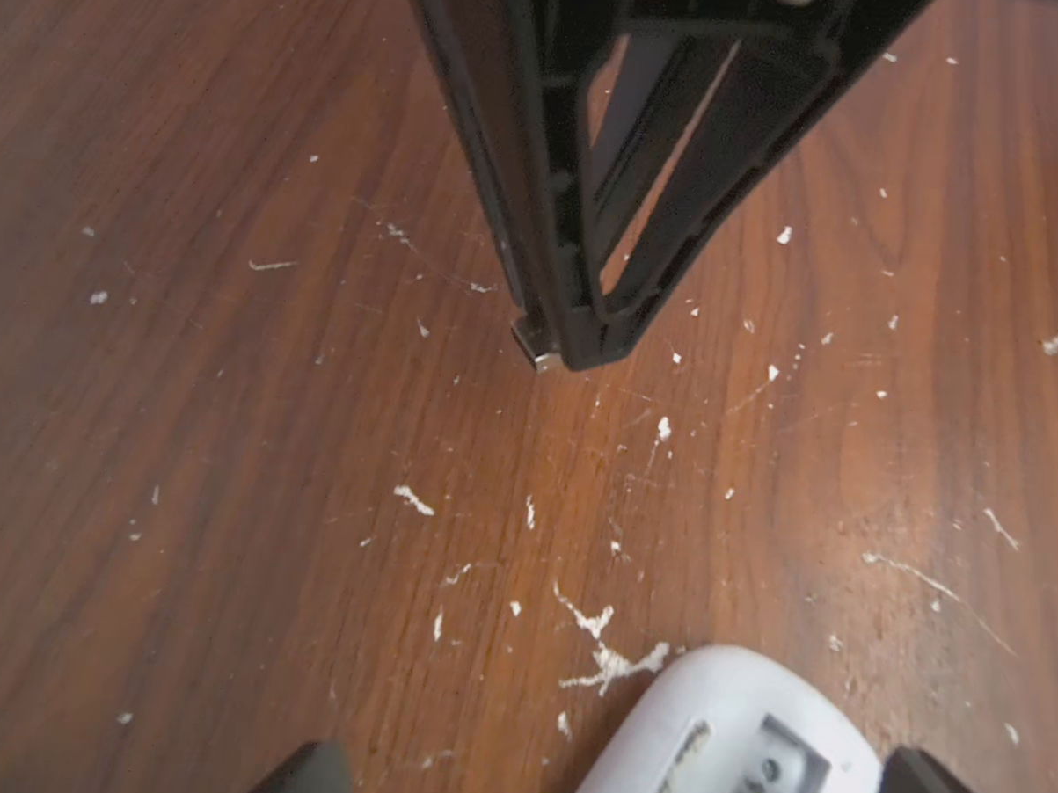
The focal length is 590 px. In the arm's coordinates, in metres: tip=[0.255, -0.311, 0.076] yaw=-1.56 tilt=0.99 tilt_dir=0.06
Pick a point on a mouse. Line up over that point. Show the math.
Mouse: pixel (714, 761)
Going straight down, the gripper lands at: (617, 757)
Error right in the image ≈ 0.019 m
Error up in the image ≈ 0.000 m
Image right, in the arm's axes = (cos(yaw), sin(yaw)) = (cos(-1.56), sin(-1.56)) = (0.011, -1.000)
Image up, in the arm's axes = (-sin(yaw), cos(yaw)) = (1.000, 0.011)
Move = error right × image right + error up × image up = 0.019 × (0.011, -1.000) + 0.000 × (1.000, 0.011) = (0.000, -0.019) m
Target = tip + move = (0.255, -0.311) + (0.000, -0.019) = (0.255, -0.330) m
Distance to move = √(0.000² + (-0.019)²) = 0.019 m
Lined up before the move (within 0.02 m)? 0.019 < 0.02, so yes
